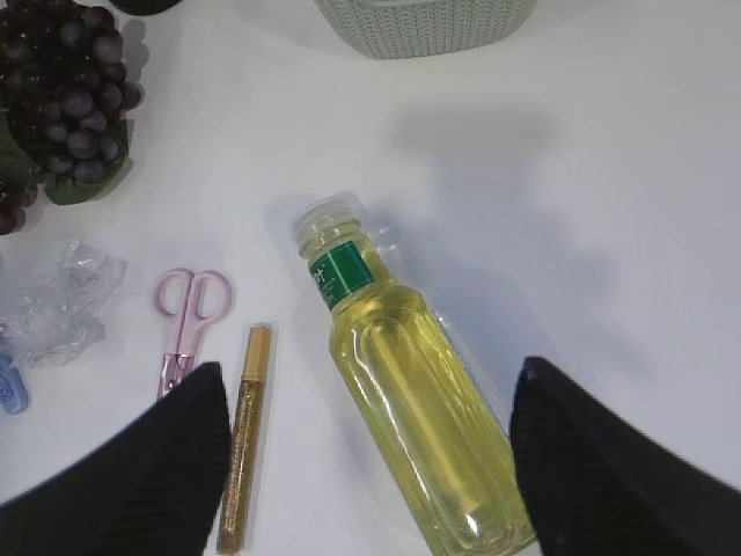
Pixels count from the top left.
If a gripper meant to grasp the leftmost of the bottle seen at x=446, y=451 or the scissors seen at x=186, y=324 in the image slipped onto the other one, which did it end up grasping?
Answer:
the bottle
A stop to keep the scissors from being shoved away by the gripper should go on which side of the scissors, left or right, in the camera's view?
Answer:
left
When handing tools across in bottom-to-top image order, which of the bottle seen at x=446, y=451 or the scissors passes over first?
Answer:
the bottle
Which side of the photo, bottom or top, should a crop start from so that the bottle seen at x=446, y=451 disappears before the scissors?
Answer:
bottom
